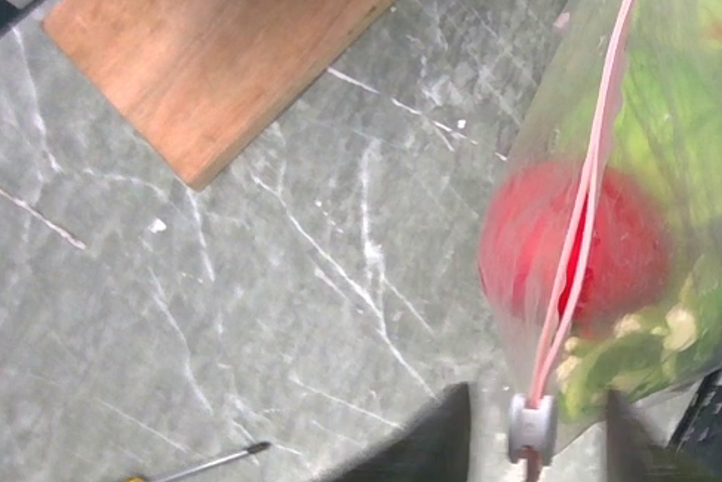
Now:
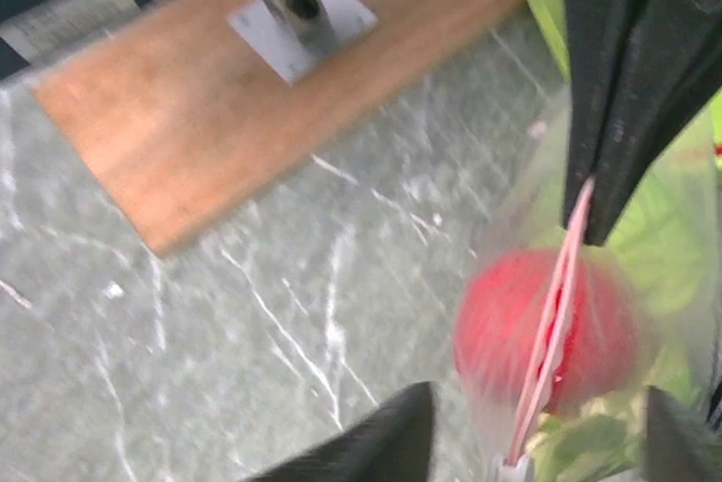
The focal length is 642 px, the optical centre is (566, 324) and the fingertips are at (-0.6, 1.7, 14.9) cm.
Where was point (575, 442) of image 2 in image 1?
[609, 363]
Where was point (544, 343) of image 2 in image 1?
[566, 271]
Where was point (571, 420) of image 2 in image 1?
[603, 341]
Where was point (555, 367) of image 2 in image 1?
[577, 295]
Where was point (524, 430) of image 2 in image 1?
[547, 367]
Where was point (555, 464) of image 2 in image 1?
[588, 388]
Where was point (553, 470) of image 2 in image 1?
[587, 394]
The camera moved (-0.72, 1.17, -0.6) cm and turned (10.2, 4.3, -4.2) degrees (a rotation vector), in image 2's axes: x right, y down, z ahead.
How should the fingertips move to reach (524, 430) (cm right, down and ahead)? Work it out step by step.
Same point in image 1: (547, 367)
Lens distortion: small
With the camera's turn undone = (547, 367) rotated by (-10.2, -4.3, 4.2) degrees = (490, 482)
Shift in y = 482 − 430 = 52 px
Pixels from centre = 482 − 324 = 158 px
Depth = (focal length × move down − pixels from centre × move ahead) / shift = (642 × 1.17 − 158 × (-0.6)) / 52 = (751.14 − (-94.8)) / 52 = 845.94 / 52 = 16.3 cm
Right of the camera = (x − centre x) × depth / focal length = (524 − 566) × 16.3 / 642 = -1.1 cm
Down from the camera = (y − centre y) × depth / focal length = (430 − 324) × 16.3 / 642 = 2.7 cm
Offset = (right, down, depth) − fingertips = (-1.1, 2.7, 16.3) − (-0.6, 1.7, 14.9) = (-0.5, 1.0, 1.4) cm
Would closing now pinch that exact spot? maybe
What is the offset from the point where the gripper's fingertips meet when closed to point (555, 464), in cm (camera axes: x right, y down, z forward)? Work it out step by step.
Same point in image 1: (588, 388)
Lens distortion: small
With the camera's turn undone = (588, 388) rotated by (-10.2, -4.3, 4.2) degrees = (530, 507)
Shift in y = 507 − 464 = 43 px
Pixels from centre = 507 − 324 = 183 px
Depth = (focal length × move down − pixels from centre × move ahead) / shift = (642 × 1.17 − 183 × (-0.6)) / 43 = (751.14 − (-109.8)) / 43 = 860.94 / 43 = 20.0 cm
Right of the camera = (x − centre x) × depth / focal length = (555 − 566) × 20.0 / 642 = -0.3 cm
Down from the camera = (y − centre y) × depth / focal length = (464 − 324) × 20.0 / 642 = 4.4 cm
Offset = (right, down, depth) − fingertips = (-0.3, 4.4, 20.0) − (-0.6, 1.7, 14.9) = (0.3, 2.7, 5.1) cm
Would closing now pinch that exact spot? no
